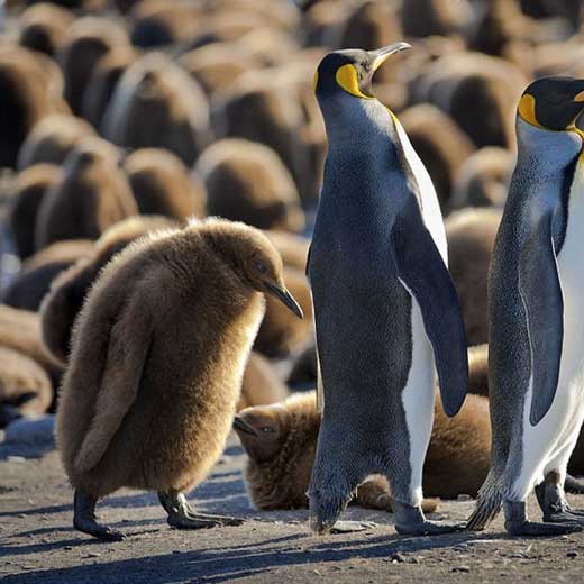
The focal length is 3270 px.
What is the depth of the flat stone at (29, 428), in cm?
1504.7
